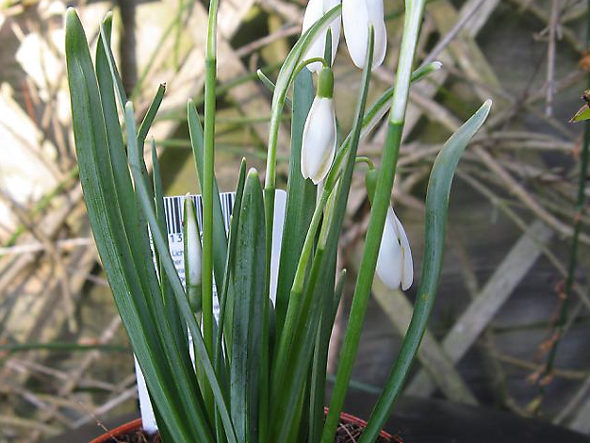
**Question:** What depth does the camera see the narrow green leaf at [114, 224] at?
**Answer:** 0.238 metres

**Question:** How far is the white plastic tag from me, looking through this camera?
**Answer:** 0.289 metres

**Question:** Measure the green flower stem at [209, 90] to the narrow green leaf at [114, 224], straight line.
**Answer:** 0.045 metres

**Question:** Please determine how far apart the white plastic tag at [180, 268] and the strap-shaped leaf at [143, 248] are.
**Answer:** 0.044 metres

